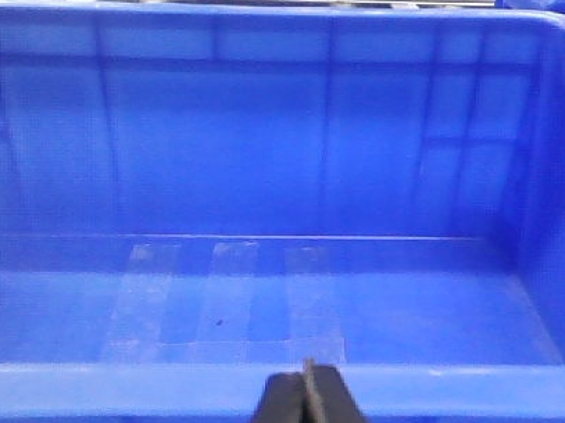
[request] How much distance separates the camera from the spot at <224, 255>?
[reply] 43.8 centimeters.
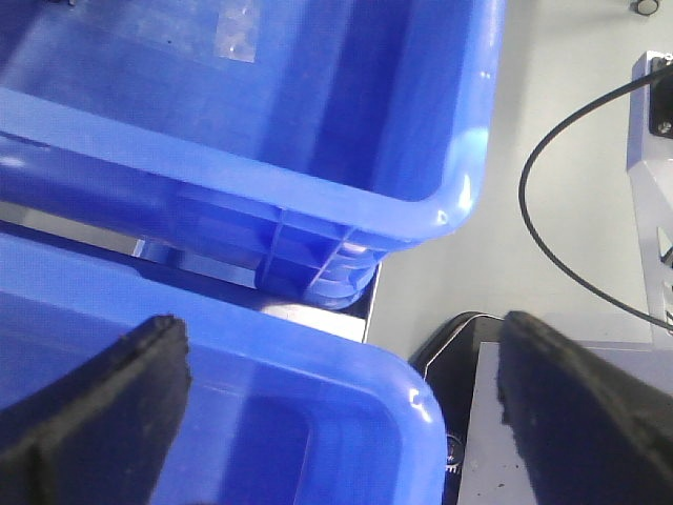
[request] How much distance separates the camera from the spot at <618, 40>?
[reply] 155.4 centimeters.
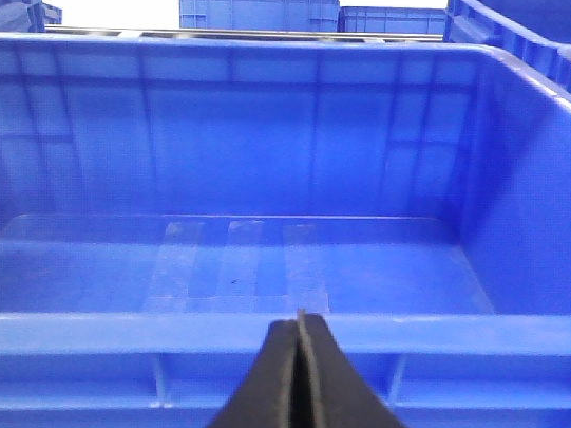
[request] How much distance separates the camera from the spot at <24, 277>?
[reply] 38.9 centimeters.
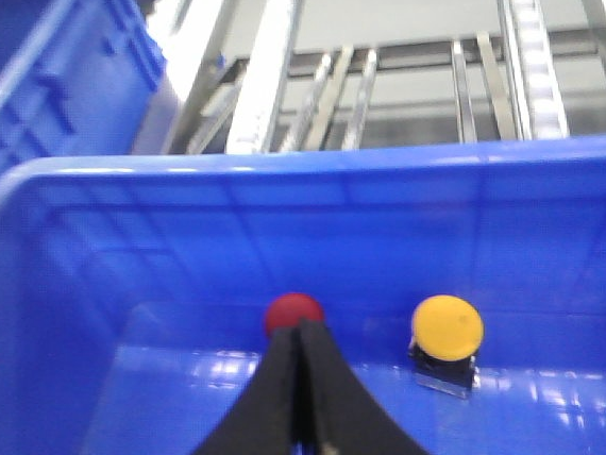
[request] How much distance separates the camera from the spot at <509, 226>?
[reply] 27.9 centimeters.
